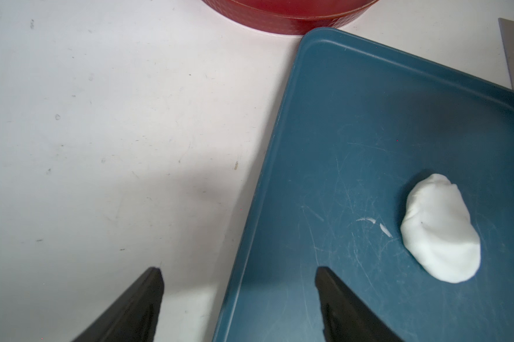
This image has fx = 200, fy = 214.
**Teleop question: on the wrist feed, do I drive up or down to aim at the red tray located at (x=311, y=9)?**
Up

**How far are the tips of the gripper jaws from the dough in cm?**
17.0 cm

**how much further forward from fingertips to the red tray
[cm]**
21.9 cm

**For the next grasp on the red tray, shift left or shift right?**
Right

